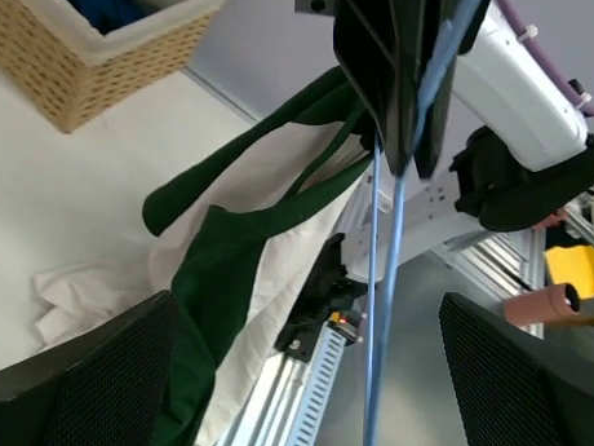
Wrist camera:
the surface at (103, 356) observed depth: 0.099 metres
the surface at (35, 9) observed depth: 0.556 metres
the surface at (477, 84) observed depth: 0.356 metres
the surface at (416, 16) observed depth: 0.157 metres
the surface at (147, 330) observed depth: 0.125 metres
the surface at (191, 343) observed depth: 0.492 metres
